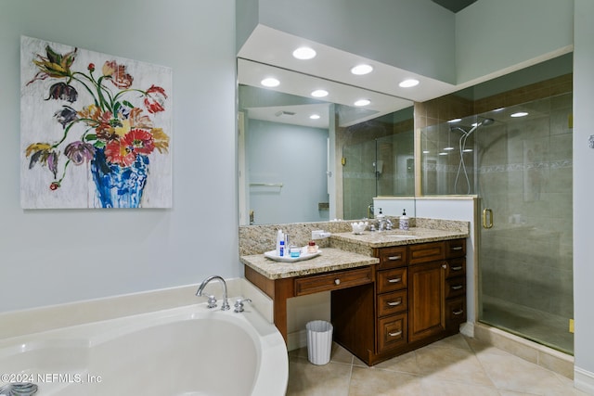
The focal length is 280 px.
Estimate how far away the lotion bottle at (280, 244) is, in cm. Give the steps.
Edges: (280, 229), (280, 256)
Physical size ~ 20.5 cm
Size in the image = 256 - 229 = 27 px
Distance from the camera = focal length * physical size / size in the image = 280 * 20.5 / 27 = 212.6 cm
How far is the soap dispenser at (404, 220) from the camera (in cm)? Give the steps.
Edges: (404, 208), (404, 230)
Physical size ~ 22.2 cm
Size in the image = 230 - 208 = 22 px
Distance from the camera = focal length * physical size / size in the image = 280 * 22.2 / 22 = 282.5 cm
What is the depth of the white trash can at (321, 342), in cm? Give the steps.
Edges: (319, 319), (319, 365)
Physical size ~ 34.2 cm
Size in the image = 365 - 319 = 46 px
Distance from the camera = focal length * physical size / size in the image = 280 * 34.2 / 46 = 208.2 cm
